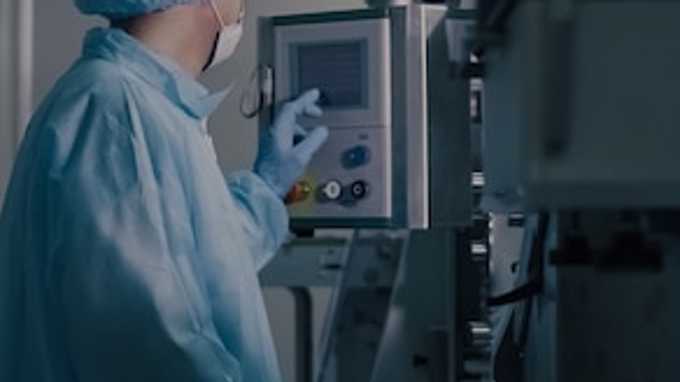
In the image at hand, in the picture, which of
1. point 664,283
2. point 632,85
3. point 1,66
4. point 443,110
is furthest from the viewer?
point 1,66

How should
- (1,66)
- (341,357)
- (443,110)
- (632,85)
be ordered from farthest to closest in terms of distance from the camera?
(1,66), (341,357), (443,110), (632,85)

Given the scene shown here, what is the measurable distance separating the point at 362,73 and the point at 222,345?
0.57 meters

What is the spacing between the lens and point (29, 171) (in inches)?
75.9

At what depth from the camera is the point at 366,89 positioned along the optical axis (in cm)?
225

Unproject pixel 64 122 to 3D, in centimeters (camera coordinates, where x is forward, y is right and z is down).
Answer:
(192, -36, -9)

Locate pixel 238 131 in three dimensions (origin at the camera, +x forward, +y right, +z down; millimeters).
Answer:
(3636, -253, -150)

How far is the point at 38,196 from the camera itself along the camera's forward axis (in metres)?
1.90

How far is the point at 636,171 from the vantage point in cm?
94

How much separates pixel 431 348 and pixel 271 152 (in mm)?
447

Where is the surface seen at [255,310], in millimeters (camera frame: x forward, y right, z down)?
(2023, -117, 166)

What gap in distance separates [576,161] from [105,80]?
1133mm

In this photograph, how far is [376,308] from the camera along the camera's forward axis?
294cm

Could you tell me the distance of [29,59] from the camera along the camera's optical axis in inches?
144

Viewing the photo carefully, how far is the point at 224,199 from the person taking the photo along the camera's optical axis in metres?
2.06

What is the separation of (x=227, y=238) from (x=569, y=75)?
1.14 meters

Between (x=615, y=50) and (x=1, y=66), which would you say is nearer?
(x=615, y=50)

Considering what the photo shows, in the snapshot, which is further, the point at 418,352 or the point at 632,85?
the point at 418,352

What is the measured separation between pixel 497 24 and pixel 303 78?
1.30m

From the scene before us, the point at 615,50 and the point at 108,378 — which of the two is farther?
the point at 108,378

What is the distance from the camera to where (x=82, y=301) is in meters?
1.82

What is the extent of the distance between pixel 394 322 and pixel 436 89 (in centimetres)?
53

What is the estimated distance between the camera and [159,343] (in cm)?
179
